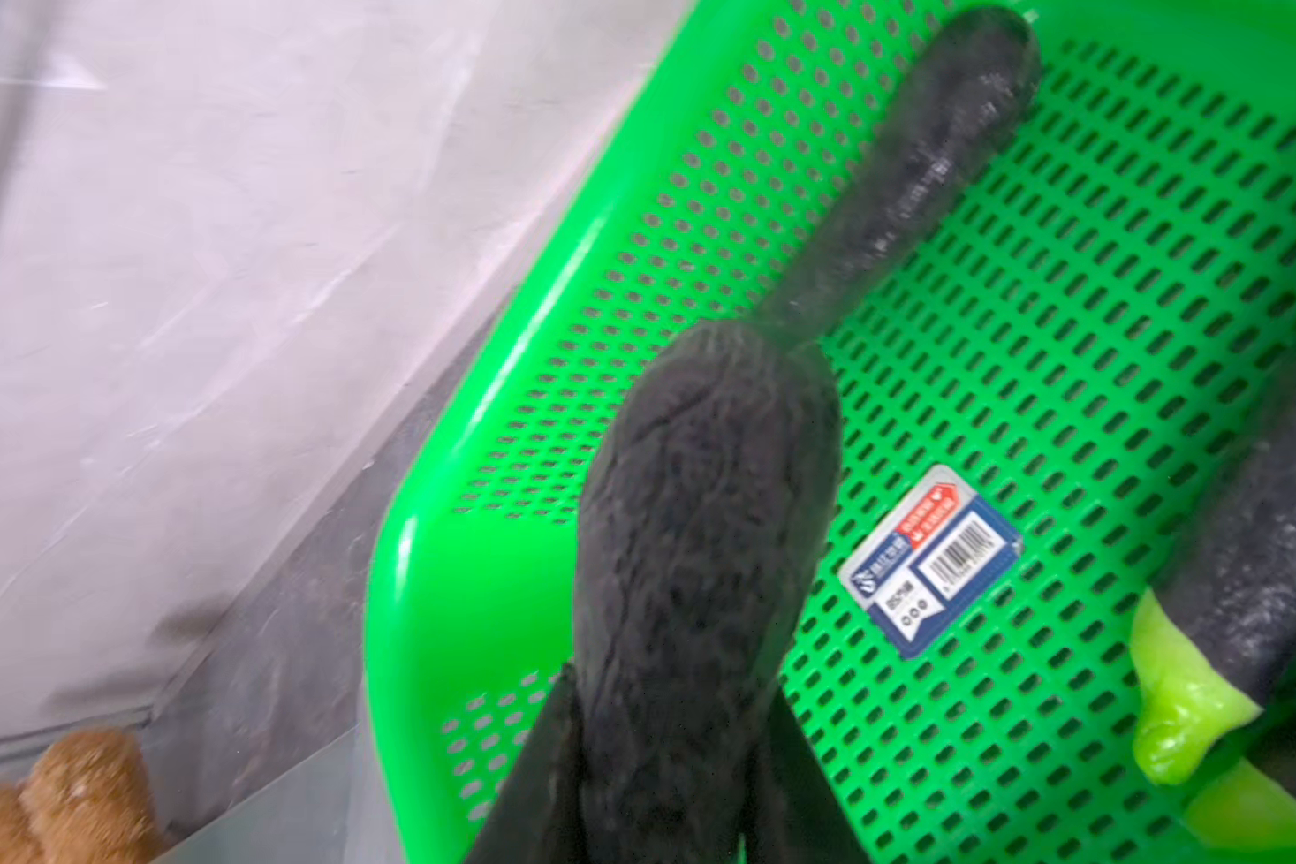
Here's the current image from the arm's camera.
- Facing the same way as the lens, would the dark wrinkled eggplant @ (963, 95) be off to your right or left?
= right
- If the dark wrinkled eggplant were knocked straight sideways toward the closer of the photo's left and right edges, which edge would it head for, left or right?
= right
